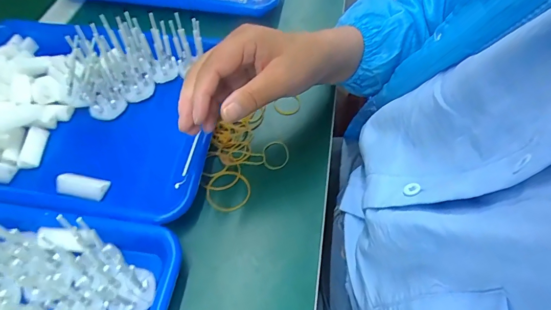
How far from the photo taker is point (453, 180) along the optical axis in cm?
23.2

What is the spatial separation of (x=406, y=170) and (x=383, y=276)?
8.3 centimetres

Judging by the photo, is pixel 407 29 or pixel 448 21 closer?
pixel 448 21

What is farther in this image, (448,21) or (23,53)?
(23,53)

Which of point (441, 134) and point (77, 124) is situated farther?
point (77, 124)

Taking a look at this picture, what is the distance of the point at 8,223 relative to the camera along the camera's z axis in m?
0.305

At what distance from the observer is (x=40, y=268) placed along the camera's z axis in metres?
0.277

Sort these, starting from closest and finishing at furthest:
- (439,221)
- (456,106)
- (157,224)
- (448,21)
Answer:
(439,221) < (456,106) < (448,21) < (157,224)

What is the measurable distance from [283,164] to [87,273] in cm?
20.4

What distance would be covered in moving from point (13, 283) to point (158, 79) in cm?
25.3

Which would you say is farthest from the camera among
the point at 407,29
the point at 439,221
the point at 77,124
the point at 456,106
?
the point at 77,124

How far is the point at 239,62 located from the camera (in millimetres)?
268

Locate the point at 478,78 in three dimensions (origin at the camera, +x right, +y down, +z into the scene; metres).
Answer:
(0.133, -0.050, 0.223)

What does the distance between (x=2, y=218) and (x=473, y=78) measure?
15.72 inches

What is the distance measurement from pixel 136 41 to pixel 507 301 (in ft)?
1.348

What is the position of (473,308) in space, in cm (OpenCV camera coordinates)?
(10.7, 8.3, 18.4)

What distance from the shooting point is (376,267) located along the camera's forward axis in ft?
0.848

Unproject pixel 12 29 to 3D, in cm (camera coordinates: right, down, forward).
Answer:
(-35.0, -16.7, 45.4)

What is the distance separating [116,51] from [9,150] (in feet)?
0.514

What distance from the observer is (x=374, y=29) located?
34.9 centimetres

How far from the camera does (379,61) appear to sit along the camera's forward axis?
1.151 ft

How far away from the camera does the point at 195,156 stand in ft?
1.142

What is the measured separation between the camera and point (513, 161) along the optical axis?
19.9 centimetres
